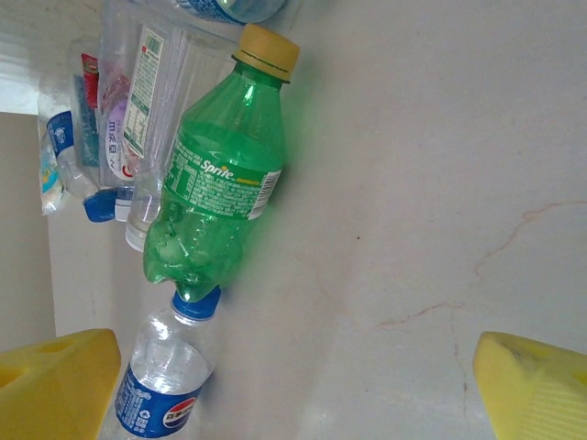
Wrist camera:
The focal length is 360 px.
10 cm: is the bottle at [229, 148] wider than that?
No.
Looking at the yellow cap at [263, 49], how wide is it?
I'd estimate 1.8 cm.
What's your best estimate of how long the yellow cap at [263, 49] is?
Probably 2.8 cm.
What's the physical length of the bottle at [229, 148]?
Probably 14.6 cm.
